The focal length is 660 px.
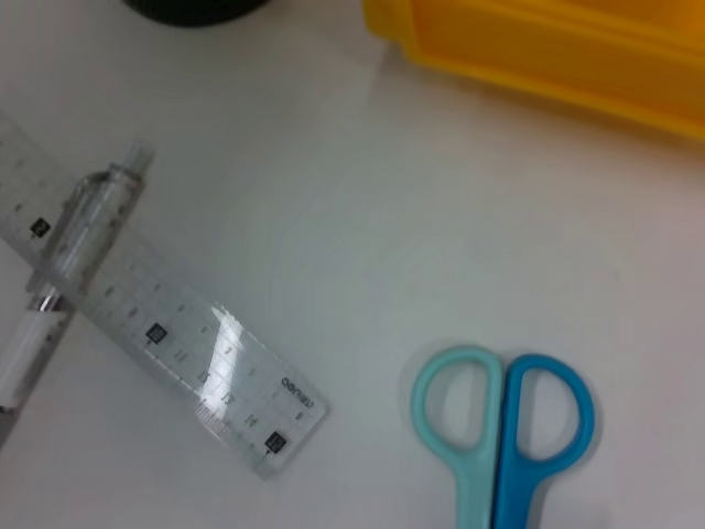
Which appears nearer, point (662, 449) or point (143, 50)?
point (662, 449)

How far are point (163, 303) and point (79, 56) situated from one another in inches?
3.73

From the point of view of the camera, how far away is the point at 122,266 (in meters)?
0.221

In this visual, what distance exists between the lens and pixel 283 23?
0.763 feet

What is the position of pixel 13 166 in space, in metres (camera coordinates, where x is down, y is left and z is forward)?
(-0.034, 0.119, 0.232)

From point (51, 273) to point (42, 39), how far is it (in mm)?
86

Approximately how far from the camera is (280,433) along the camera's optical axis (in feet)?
0.680

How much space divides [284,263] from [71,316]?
7.2cm

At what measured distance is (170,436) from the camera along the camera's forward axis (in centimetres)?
21.0

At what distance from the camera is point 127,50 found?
0.236m

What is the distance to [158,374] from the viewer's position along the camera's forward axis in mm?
214

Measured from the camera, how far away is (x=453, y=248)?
213mm

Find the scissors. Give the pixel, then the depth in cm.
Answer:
(501, 423), 20.2 cm

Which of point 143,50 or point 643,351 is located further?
point 143,50

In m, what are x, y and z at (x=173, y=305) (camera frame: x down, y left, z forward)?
(0.013, 0.061, 0.217)

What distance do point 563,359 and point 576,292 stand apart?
0.070ft

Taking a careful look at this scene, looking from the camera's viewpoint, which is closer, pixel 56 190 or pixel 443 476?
pixel 443 476

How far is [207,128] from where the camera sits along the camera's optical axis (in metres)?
0.228
